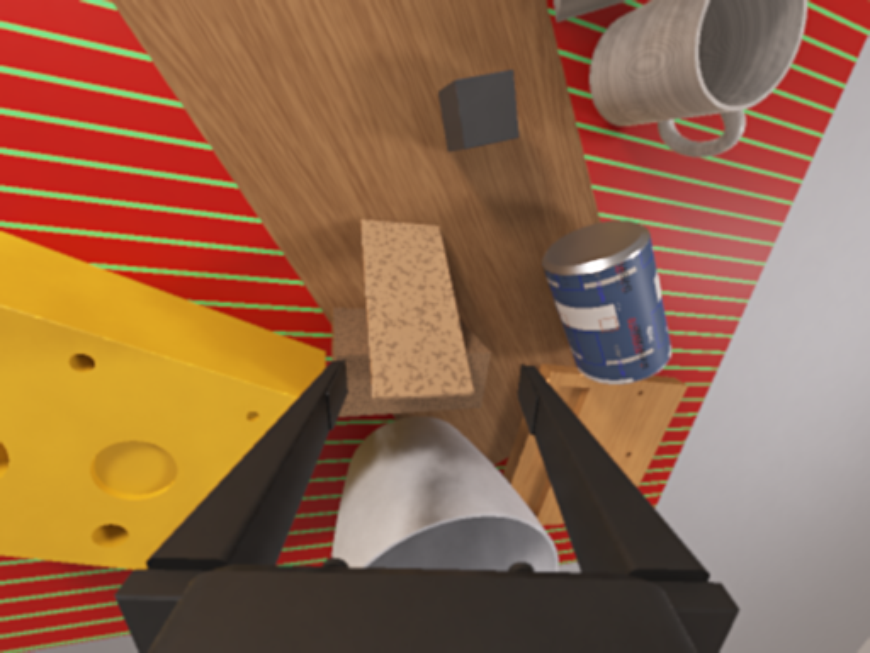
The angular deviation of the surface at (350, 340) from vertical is 0 deg.
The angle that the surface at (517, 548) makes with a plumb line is 7 deg.
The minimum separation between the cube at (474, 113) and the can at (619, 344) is 8.7 centimeters.
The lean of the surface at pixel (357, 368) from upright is 90 deg.
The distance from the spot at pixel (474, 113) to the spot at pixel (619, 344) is 18.4 centimeters.
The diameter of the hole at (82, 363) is 1.0 centimeters.
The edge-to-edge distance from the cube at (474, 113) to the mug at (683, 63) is 7.6 centimeters.
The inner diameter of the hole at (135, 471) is 4.0 centimeters.
